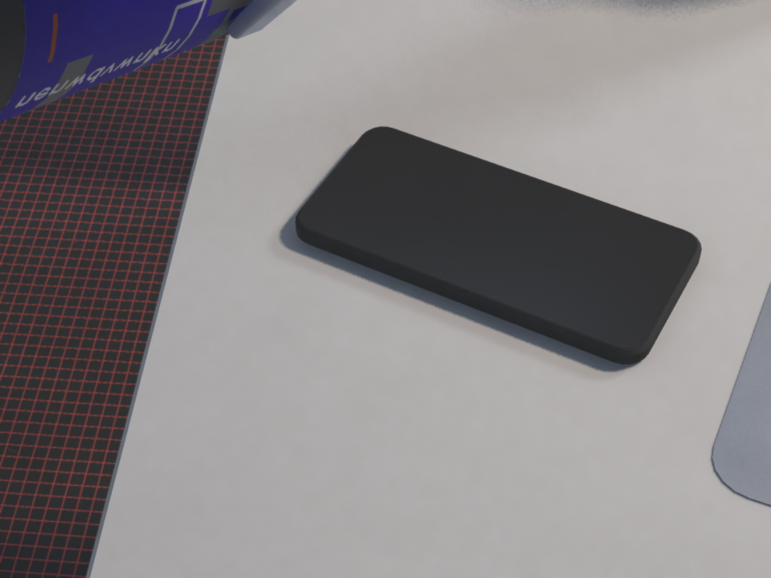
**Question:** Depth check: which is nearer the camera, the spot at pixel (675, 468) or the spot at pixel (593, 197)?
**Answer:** the spot at pixel (675, 468)

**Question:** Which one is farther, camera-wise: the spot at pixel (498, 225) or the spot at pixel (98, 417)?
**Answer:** the spot at pixel (98, 417)

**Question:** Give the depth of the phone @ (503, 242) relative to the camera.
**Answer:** about 59.6 cm

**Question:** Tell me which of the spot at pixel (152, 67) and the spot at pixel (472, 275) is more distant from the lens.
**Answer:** the spot at pixel (152, 67)

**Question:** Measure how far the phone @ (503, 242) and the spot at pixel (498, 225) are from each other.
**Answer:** about 1.0 cm

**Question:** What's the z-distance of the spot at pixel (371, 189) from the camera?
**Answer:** about 61.8 cm

